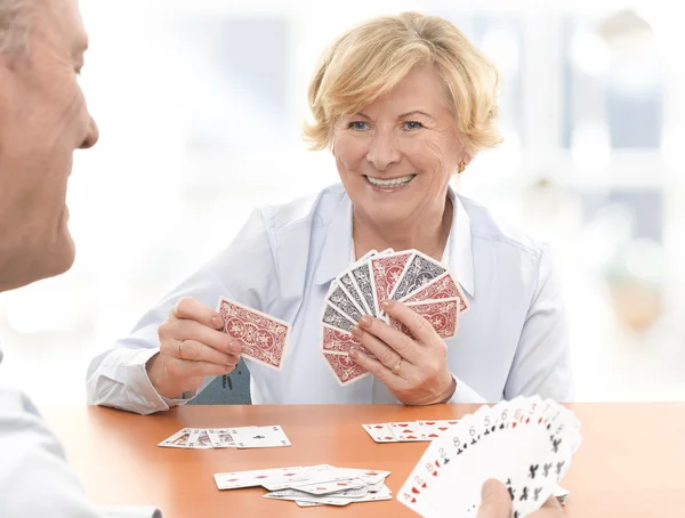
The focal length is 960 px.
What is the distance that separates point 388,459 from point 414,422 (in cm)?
26

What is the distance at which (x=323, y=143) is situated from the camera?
9.58 ft

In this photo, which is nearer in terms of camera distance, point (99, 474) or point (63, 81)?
point (63, 81)

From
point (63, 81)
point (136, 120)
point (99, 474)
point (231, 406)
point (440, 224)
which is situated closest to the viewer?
point (63, 81)

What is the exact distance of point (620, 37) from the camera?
6.23 metres

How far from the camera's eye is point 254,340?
7.68 ft

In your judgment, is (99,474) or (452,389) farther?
(452,389)

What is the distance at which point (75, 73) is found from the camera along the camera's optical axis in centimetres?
119

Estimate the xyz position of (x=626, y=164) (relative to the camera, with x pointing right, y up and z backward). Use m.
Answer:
(1.81, 0.60, -6.17)

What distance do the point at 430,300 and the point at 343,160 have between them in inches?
19.8

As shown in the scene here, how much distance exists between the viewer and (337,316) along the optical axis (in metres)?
2.44

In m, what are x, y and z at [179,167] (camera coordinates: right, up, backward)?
(-1.01, 0.57, -6.02)

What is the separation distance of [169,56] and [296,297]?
3708 mm

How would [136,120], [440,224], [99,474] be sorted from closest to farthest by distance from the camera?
[99,474]
[440,224]
[136,120]

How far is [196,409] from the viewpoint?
2.38 m

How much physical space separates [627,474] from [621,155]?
15.0 ft

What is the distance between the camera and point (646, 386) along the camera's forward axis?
20.3ft

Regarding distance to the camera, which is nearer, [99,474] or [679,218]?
[99,474]

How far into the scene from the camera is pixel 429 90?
105 inches

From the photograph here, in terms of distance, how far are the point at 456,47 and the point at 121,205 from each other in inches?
148

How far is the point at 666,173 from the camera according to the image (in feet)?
20.2

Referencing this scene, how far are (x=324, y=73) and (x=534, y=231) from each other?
3633 millimetres

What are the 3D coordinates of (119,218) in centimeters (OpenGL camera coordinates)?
(-140, 26, -607)
